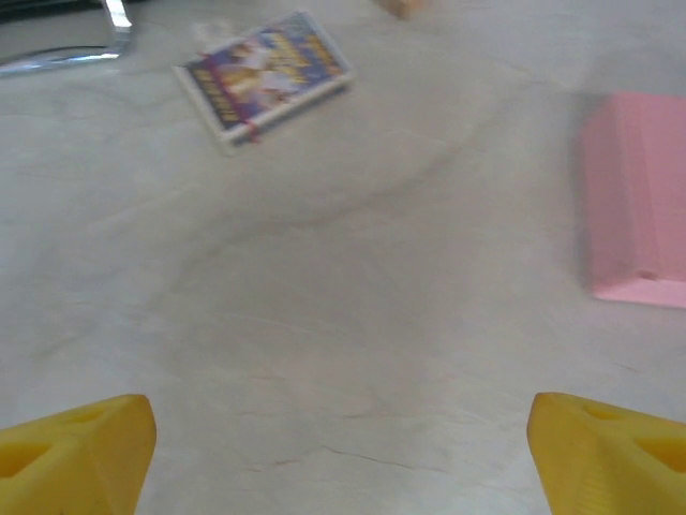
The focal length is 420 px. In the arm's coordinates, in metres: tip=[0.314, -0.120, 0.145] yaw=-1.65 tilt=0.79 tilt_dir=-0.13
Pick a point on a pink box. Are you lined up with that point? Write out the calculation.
Pink box: at (635, 136)
Spot straight below the gripper: (325, 410)
Gap right in the picture ≈ 0.157 m
Gap up in the picture ≈ 0.132 m
Picture right, in the arm's axes = (cos(yaw), sin(yaw)) = (cos(-1.65), sin(-1.65)) = (-0.079, -0.997)
Picture up, in the arm's axes = (-sin(yaw), cos(yaw)) = (0.997, -0.079)
Move = gap right × picture right + gap up × picture up = 0.157 × (-0.079, -0.997) + 0.132 × (0.997, -0.079) = (0.119, -0.167) m
New position = tip + move = (0.314, -0.120) + (0.119, -0.167) = (0.433, -0.287) m
Distance to move = √(0.119² + (-0.167)²) = 0.205 m
Lined up (within 0.02 m)? 0.205 ≥ 0.02, so no
